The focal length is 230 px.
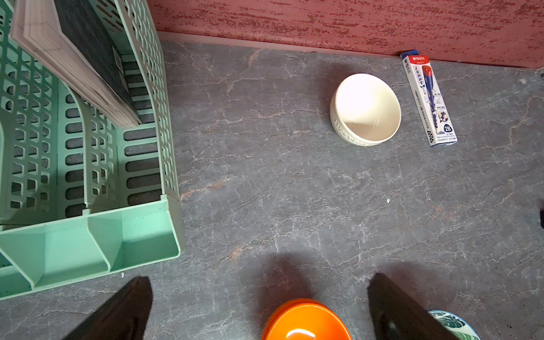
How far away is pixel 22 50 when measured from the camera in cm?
26.5

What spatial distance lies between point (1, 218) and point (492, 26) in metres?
0.811

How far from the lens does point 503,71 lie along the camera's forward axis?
537 mm

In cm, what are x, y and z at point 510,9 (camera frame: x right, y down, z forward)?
(43.0, -27.3, 41.9)

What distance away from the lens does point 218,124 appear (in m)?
0.377

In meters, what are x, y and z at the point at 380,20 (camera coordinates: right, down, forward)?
(0.203, -0.265, 0.426)

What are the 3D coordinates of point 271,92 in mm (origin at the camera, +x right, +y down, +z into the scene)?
(-1, -134, 411)

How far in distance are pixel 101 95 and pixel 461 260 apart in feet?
1.950

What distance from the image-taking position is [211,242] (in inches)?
13.27

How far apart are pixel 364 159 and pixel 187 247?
0.328 metres

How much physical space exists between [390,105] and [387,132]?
0.047 m

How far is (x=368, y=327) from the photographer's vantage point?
35.9cm

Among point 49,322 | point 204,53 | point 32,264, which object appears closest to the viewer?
point 32,264

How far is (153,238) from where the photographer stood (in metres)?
0.317

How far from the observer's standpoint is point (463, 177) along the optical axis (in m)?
0.454

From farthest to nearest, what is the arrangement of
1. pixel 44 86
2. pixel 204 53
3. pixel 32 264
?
pixel 204 53 → pixel 44 86 → pixel 32 264

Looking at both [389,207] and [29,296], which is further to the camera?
[389,207]

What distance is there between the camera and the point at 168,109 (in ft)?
1.156

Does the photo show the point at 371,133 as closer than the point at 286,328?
No

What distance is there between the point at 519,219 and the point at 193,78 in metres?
0.652

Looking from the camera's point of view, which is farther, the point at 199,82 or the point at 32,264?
the point at 199,82

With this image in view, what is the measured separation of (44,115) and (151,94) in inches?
7.35

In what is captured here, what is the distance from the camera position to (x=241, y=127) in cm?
38.5
